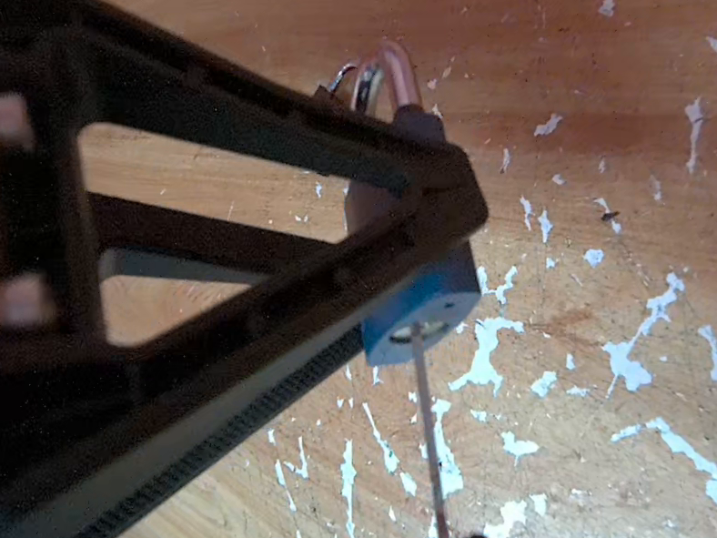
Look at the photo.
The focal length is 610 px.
In this image, the depth of the spot at column 626, row 243 is roughly one hundred ninety millimetres.
Between the spot at column 234, row 350 and the spot at column 597, row 151, the one closer to the camera is the spot at column 234, row 350.
Along the camera's viewing axis, the spot at column 662, row 334 is one hundred seventy-nine millimetres out.
From the lens, the spot at column 711, row 267 is about one hundred seventy-one millimetres away.
The camera's distance to the spot at column 58, row 287 comes out to seventy-four millimetres.
The image puts the spot at column 98, row 348 at a depth of sixty-seven millimetres.
